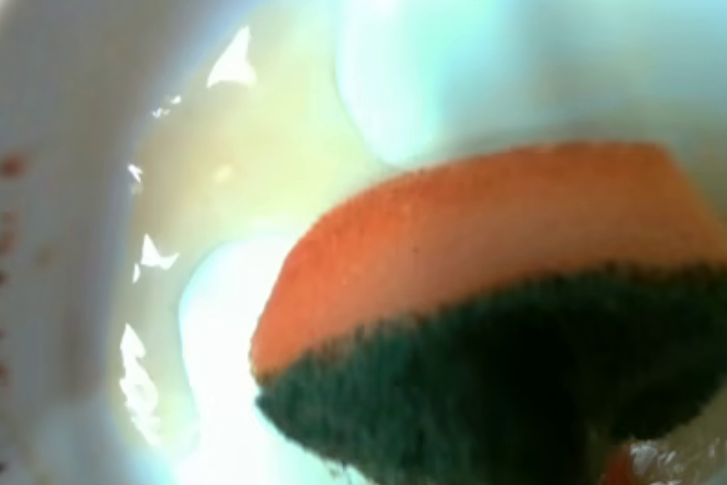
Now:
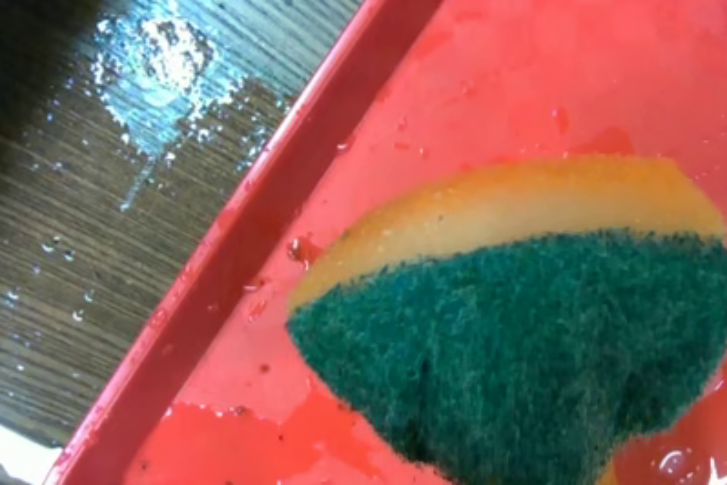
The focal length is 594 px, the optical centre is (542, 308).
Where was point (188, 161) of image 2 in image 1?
out of view
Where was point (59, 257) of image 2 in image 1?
out of view
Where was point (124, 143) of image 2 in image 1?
out of view
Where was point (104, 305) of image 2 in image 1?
out of view
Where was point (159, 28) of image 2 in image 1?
out of view
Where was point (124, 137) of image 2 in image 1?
out of view
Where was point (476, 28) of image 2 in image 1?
out of view
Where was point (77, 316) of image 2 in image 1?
out of view
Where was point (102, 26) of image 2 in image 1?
out of view
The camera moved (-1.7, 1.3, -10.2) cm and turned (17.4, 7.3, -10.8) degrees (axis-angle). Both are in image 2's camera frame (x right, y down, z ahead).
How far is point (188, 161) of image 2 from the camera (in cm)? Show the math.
In image 1: out of view, so can't triangulate
Depth ≈ 16.1 cm
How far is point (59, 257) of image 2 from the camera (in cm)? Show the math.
In image 1: out of view, so can't triangulate
Depth ≈ 15.7 cm
